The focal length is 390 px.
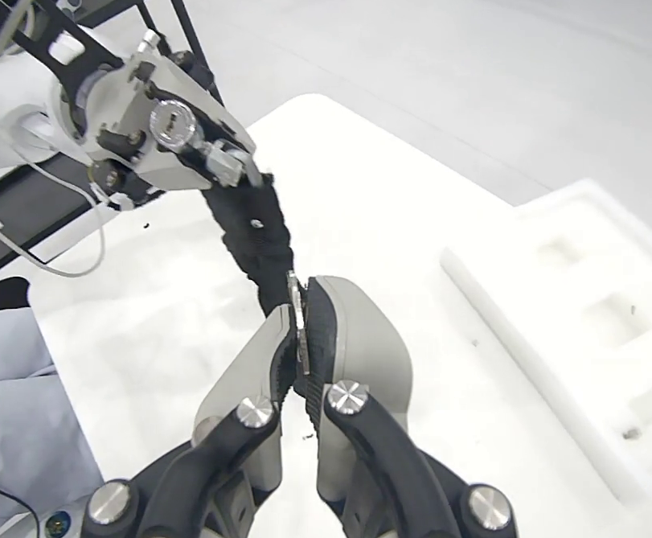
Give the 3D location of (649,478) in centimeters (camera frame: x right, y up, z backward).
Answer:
(27.6, -17.6, -30.1)

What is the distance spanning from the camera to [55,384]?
558 mm

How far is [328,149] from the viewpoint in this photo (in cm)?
64.2

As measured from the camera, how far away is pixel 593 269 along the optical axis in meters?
0.421

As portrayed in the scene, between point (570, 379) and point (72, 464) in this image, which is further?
point (72, 464)

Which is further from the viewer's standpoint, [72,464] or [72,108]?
[72,464]

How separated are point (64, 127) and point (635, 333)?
0.537m

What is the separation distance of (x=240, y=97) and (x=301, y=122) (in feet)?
4.557

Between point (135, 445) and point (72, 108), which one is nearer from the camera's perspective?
point (72, 108)

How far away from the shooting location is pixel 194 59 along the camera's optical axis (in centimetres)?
21.9

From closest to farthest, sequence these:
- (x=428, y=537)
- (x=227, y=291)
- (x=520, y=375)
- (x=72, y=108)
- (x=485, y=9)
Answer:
(x=428, y=537)
(x=72, y=108)
(x=520, y=375)
(x=227, y=291)
(x=485, y=9)

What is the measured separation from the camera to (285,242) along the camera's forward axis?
21.9 centimetres

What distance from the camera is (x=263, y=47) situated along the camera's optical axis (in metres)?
2.138

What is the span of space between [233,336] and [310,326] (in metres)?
0.385

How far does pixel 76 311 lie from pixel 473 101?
161.6cm

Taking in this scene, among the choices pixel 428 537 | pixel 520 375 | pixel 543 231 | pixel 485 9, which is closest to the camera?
pixel 428 537

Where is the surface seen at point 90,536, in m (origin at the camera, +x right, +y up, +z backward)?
(-0.042, -0.047, -0.060)

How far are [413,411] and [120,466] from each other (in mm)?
332

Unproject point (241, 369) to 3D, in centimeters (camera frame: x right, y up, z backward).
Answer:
(-2.3, -2.6, -9.6)

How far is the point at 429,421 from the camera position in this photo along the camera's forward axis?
0.387 m

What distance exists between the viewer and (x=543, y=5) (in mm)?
1945

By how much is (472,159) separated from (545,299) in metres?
1.153

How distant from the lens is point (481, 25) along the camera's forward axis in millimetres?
1920
